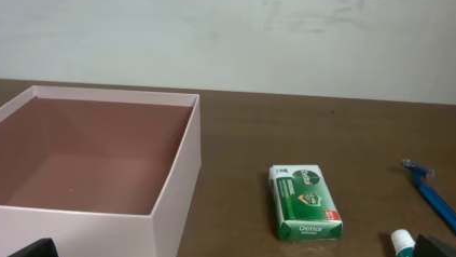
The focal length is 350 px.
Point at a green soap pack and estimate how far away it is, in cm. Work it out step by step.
Position in the image: (308, 216)
Edges: (275, 203), (332, 200)
Span in pixels = √((332 − 275)² + (203 − 200)²) = 57 px
True span ≈ 5.5 cm
Depth = focal length × true span ÷ span in pixels = 350 × 5.5 ÷ 57 = 33.8 cm
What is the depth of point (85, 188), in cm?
38.5
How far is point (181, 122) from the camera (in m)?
0.397
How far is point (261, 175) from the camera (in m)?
0.413
